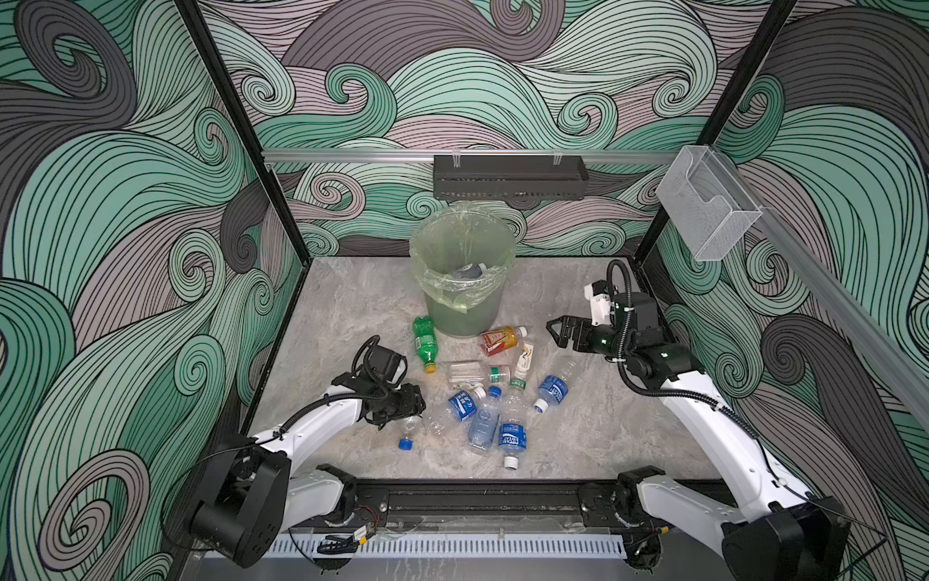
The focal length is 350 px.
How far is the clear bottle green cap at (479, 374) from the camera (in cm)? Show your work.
Real span ≈ 17.6 cm
Edge pixels: (447, 374), (511, 374)
Span in pixels = 511 − 447 = 64 px
Depth = focal length × real span ÷ span in pixels = 350 × 17.6 ÷ 64 = 96.3 cm
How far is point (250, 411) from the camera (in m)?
0.945
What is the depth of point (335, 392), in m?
0.587
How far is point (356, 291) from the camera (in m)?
1.145
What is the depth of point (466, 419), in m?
0.837
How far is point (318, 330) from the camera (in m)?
1.054
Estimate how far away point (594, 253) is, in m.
1.274
